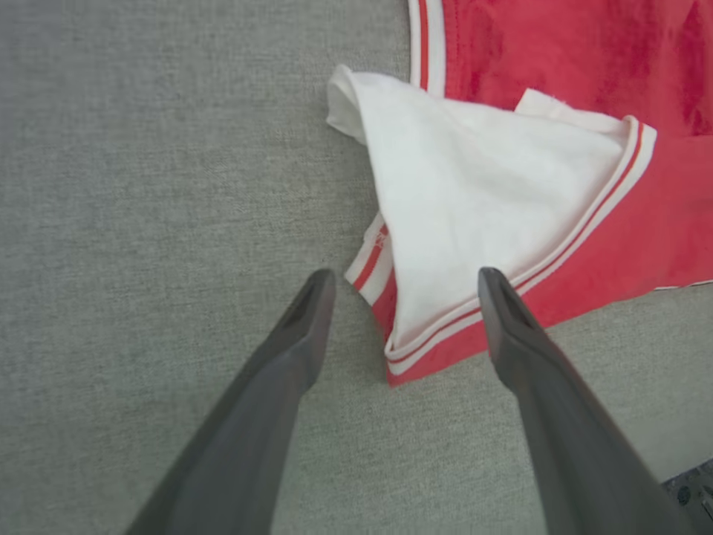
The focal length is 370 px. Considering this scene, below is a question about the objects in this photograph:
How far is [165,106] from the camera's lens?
0.456 ft

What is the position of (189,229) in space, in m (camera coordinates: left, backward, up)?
(0.062, -0.140, 0.014)

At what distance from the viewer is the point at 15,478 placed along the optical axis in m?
0.13

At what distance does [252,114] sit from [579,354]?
188 millimetres

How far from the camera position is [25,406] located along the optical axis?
0.13 m

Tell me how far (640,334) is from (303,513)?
7.40 inches

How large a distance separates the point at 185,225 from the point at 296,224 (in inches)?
1.59

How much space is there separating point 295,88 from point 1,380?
0.489ft

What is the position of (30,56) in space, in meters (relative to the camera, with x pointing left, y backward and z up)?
(0.118, -0.133, 0.076)

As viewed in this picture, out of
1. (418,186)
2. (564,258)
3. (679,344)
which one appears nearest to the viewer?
(418,186)

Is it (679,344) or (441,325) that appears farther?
(679,344)

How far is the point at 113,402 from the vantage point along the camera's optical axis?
5.42 inches

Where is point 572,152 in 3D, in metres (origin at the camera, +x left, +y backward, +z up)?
(-0.092, -0.144, 0.049)

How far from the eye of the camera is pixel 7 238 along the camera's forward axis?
0.13m

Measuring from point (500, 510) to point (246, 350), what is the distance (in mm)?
146

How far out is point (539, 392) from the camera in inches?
2.61

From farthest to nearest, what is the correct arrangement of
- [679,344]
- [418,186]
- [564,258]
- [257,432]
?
[679,344], [564,258], [418,186], [257,432]

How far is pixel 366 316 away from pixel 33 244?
12.2 cm

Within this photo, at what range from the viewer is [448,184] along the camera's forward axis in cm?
13.4

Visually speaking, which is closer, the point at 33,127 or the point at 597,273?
the point at 33,127

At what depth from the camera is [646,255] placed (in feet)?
0.54

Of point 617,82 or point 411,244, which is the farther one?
point 617,82

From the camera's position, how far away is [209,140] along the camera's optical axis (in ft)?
0.46
